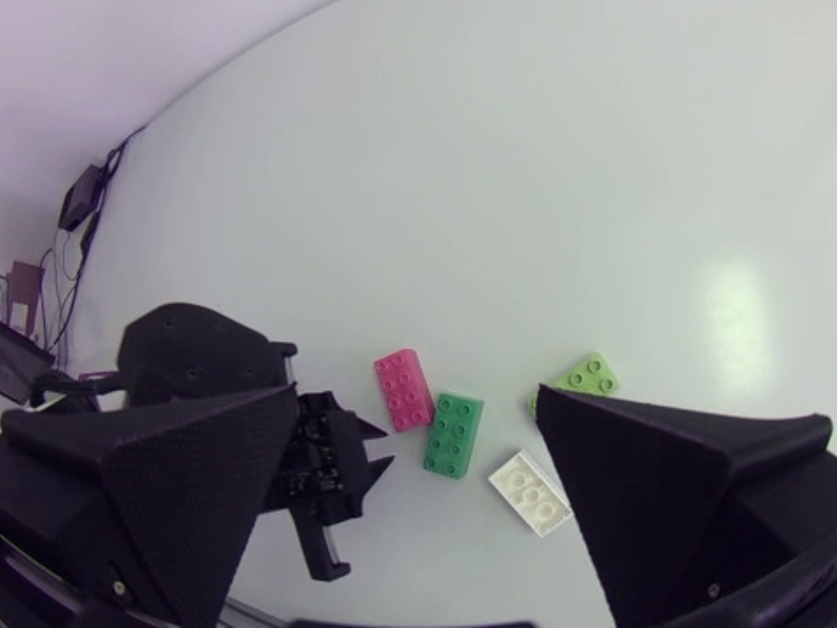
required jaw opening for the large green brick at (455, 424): 33 mm
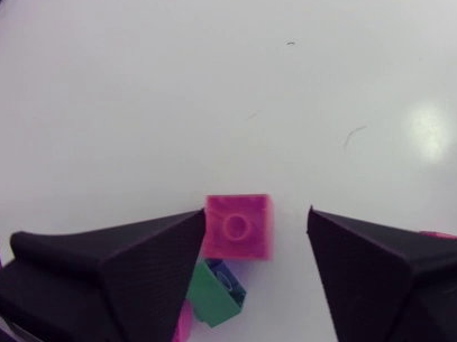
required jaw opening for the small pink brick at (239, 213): 32 mm
